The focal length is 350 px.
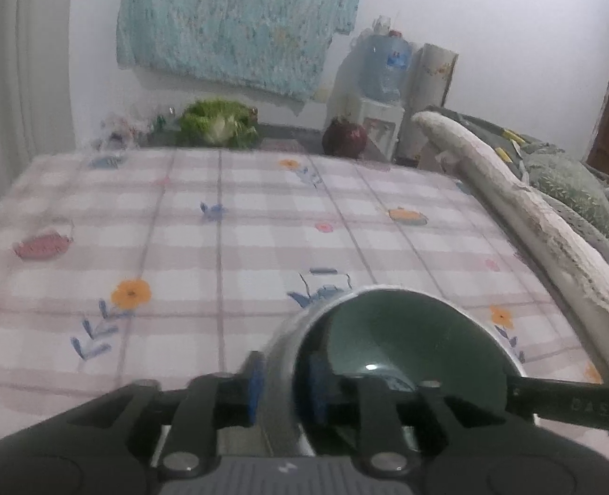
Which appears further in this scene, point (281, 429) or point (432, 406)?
point (281, 429)

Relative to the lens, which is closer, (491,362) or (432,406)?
(432,406)

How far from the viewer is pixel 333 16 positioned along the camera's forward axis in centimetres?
173.2

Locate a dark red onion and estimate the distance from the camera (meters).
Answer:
[343, 138], 0.714 meters

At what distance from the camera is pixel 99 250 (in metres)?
0.308

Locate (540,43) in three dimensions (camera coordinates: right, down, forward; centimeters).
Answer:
(169.3, -149.0, 177.9)

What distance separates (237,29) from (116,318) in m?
1.976

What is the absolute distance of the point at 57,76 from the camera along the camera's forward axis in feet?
3.881

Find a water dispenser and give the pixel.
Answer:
[381, 93]

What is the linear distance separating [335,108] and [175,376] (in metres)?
2.104

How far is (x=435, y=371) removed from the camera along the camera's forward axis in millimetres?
216

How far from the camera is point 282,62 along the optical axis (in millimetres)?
1867

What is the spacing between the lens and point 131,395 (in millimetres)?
81

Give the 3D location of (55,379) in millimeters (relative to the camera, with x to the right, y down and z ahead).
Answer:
(-174, 89, 188)

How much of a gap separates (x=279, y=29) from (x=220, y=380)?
2.103 metres

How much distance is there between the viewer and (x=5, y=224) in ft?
1.025

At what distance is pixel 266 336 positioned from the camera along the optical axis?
26.3cm

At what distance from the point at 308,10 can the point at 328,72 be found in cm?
41.2

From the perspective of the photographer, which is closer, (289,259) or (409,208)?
(289,259)
